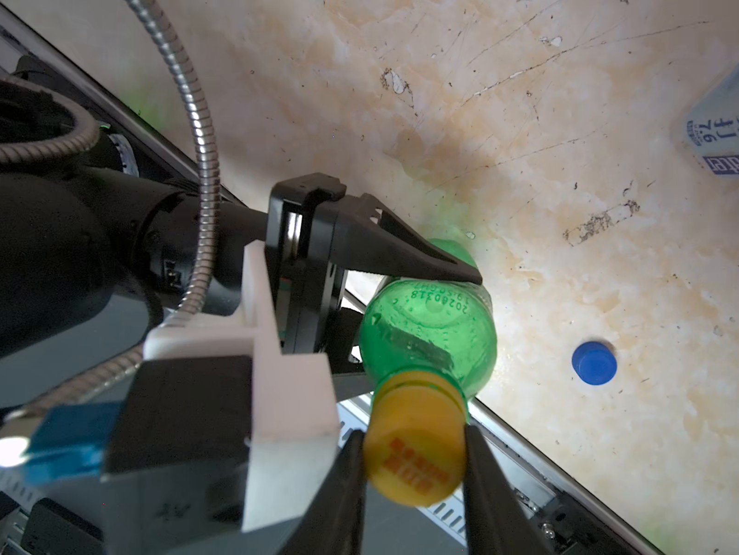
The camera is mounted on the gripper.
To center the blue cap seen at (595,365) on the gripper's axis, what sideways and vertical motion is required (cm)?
Right 14.9cm, then down 9.3cm
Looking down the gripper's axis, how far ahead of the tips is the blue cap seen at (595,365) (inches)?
5.5in
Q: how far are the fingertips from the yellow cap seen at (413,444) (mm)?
19mm
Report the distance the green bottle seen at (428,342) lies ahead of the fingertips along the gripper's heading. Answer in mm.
38mm
